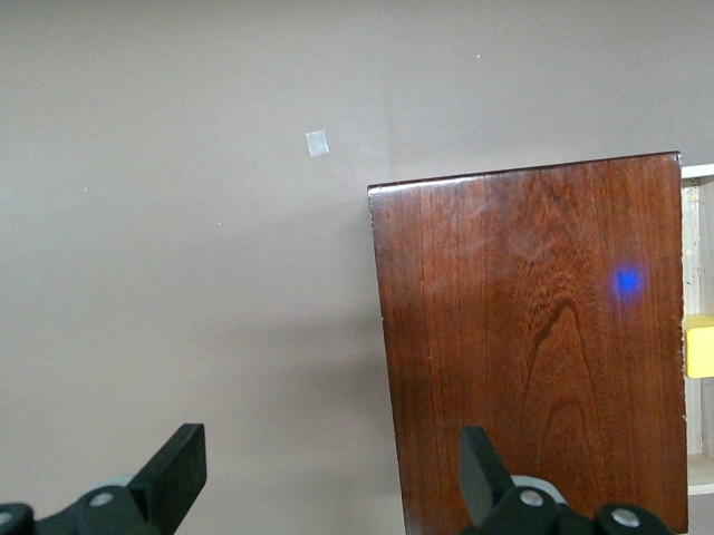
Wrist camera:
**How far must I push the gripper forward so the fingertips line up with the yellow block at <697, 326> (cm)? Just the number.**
25.3

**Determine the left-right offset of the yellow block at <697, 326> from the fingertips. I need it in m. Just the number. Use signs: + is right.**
0.338

